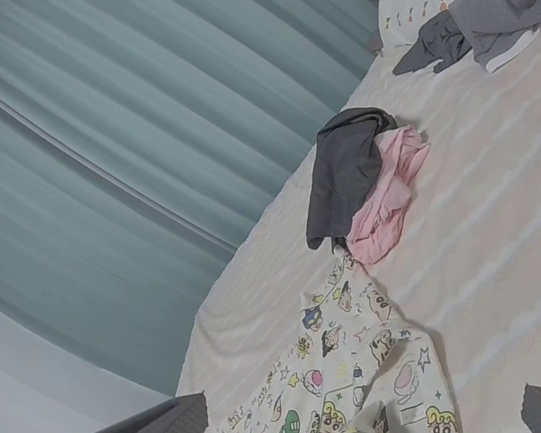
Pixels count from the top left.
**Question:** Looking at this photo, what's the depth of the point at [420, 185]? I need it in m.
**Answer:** ~0.490m

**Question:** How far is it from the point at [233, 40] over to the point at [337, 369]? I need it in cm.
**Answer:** ~155.1cm

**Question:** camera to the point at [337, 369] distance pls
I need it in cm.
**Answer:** ~43.2cm

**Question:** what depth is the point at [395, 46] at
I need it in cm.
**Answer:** ~103.7cm

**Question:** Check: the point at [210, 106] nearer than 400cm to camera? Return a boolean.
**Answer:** true

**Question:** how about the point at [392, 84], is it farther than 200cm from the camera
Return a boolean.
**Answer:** false

